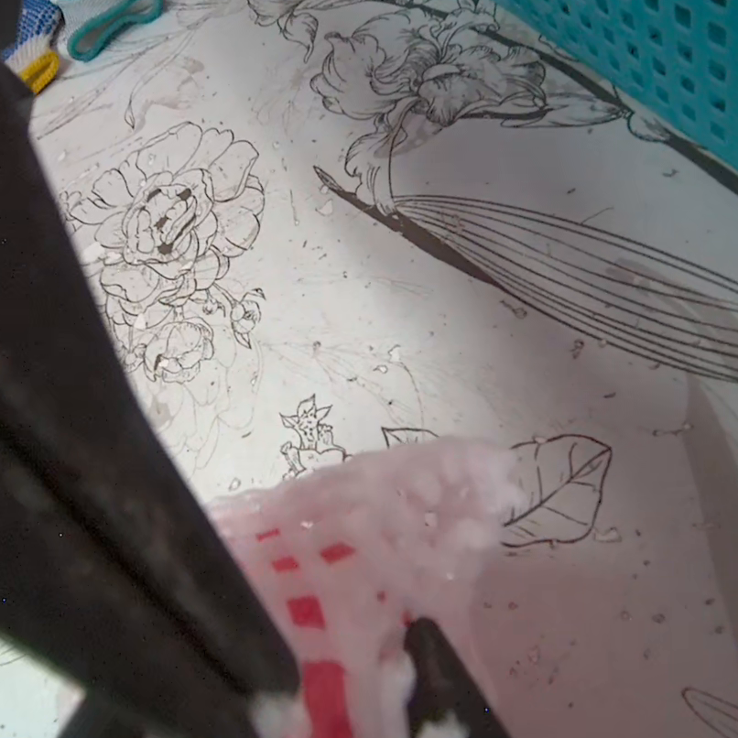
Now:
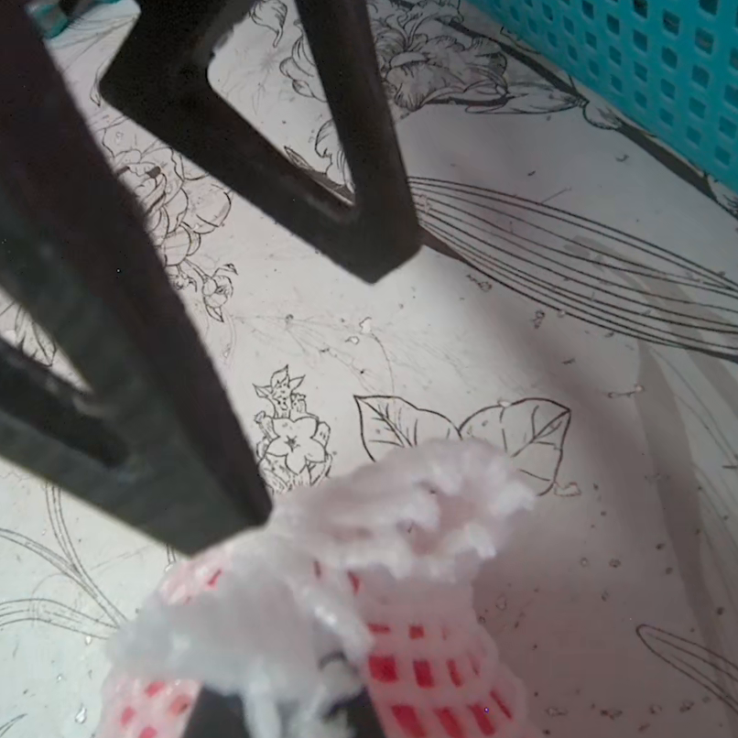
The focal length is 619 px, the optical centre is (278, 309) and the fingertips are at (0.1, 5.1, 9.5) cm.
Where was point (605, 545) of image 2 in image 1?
[648, 598]
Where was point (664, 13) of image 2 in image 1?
[709, 24]
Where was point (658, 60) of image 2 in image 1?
[706, 73]
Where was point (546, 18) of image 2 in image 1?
[584, 28]
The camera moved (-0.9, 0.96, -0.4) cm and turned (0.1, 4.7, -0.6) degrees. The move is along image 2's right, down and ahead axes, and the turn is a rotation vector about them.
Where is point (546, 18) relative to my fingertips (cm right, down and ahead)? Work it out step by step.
Match in image 1: (584, 28)
Lens distortion: small, but non-square pixels can throw off triangulation
Depth: about 22.5 cm
Right of the camera: about 9.7 cm
Down from the camera: about -9.9 cm
Offset = (right, down, depth) - fingertips = (9.7, -9.9, 22.5) - (0.1, 5.1, 9.5) = (9.6, -15.0, 13.0) cm
Is that point where the fingertips would close? no
